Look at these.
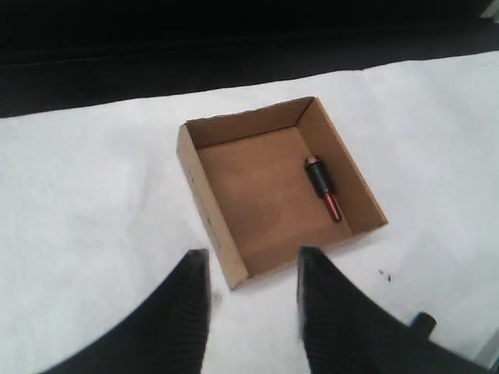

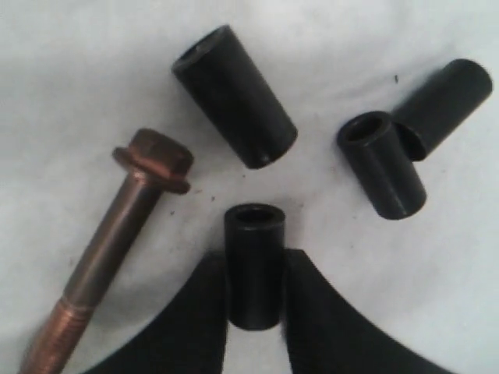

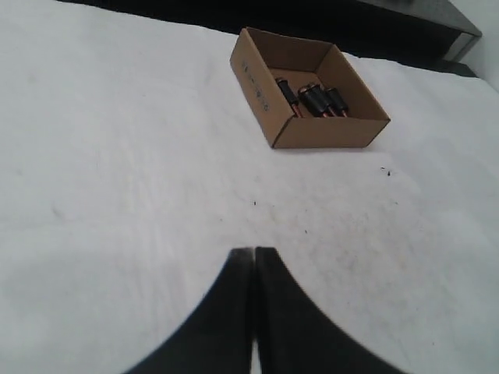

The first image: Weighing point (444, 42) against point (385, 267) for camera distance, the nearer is point (385, 267).
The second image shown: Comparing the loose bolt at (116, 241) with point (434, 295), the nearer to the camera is the loose bolt at (116, 241).
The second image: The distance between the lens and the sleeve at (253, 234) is 10 cm.
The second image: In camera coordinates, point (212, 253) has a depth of 12 cm.
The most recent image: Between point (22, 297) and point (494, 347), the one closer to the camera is point (22, 297).
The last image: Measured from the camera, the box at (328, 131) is 43 cm away.
